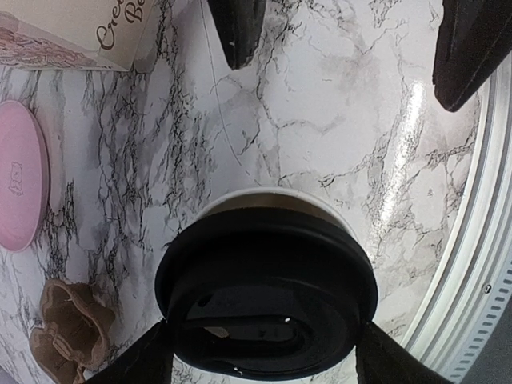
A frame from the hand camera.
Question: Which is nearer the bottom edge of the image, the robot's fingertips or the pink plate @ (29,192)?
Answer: The robot's fingertips

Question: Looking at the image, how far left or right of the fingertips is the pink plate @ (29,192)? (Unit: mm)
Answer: Left 296 mm

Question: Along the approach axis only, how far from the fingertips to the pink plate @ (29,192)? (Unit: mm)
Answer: Approx. 172 mm

